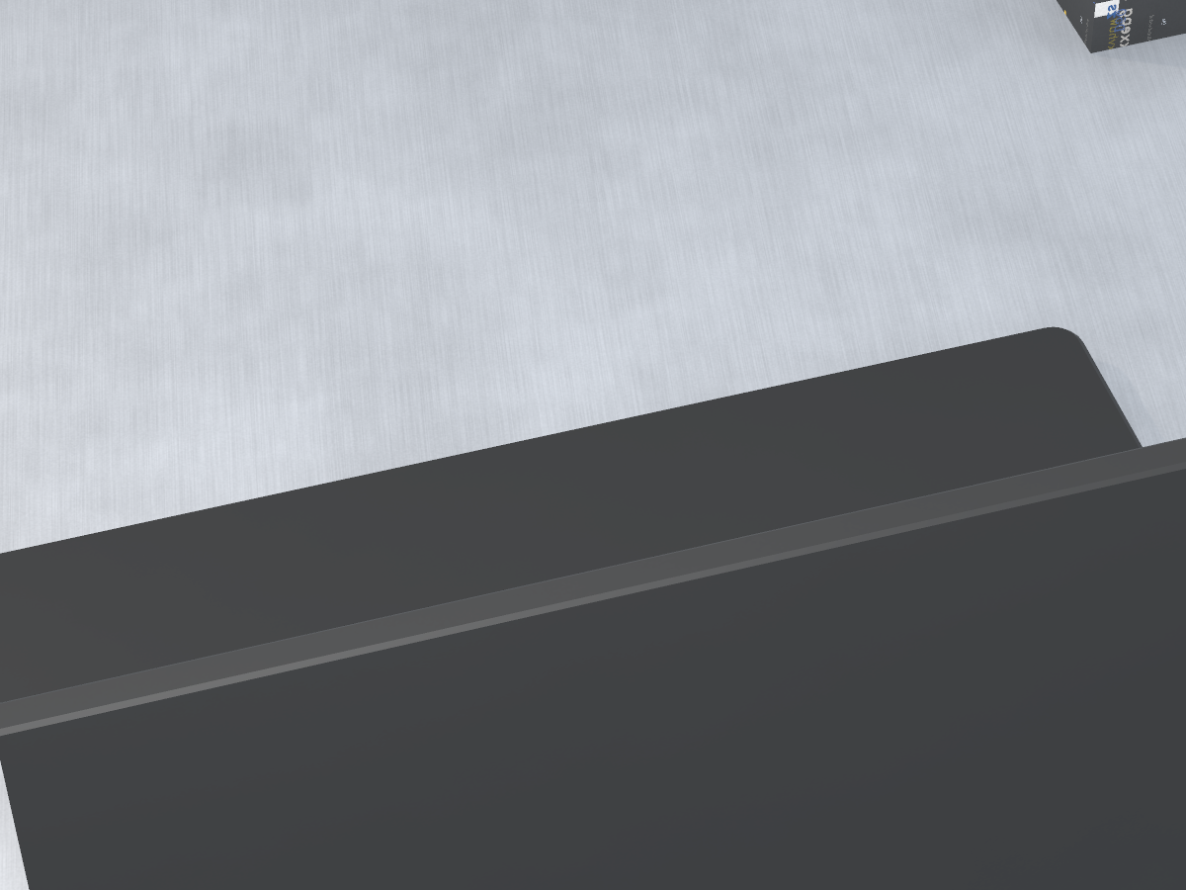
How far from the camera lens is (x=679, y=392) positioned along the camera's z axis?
1063mm

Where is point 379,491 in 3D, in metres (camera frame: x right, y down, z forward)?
(-0.063, 0.014, 1.019)

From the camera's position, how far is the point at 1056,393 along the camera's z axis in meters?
1.042

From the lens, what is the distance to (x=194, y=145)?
3.776 ft

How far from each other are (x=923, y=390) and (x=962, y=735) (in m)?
0.274

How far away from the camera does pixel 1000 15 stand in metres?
1.191

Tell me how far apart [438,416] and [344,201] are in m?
0.106

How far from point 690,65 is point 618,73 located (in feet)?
0.081

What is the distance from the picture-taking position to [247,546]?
100.5 centimetres

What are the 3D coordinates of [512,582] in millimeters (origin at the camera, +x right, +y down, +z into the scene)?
(-23, 40, 992)

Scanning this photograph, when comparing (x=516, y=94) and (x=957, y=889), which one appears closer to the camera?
(x=957, y=889)

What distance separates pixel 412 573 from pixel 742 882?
8.64 inches

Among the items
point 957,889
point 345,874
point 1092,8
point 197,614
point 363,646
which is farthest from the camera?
point 1092,8

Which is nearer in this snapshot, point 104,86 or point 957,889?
point 957,889

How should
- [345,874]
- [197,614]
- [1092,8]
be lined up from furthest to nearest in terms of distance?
[1092,8] → [197,614] → [345,874]

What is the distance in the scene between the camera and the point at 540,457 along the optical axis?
102.8cm

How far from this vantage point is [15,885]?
3.065 feet

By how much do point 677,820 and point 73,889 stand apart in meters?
0.137

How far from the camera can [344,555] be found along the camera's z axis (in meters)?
1.001

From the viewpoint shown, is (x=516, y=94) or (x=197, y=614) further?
(x=516, y=94)

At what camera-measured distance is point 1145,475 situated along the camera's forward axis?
2.388 ft

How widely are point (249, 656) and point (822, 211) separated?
46.4 centimetres

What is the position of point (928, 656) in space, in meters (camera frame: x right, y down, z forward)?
(0.073, 0.046, 0.756)
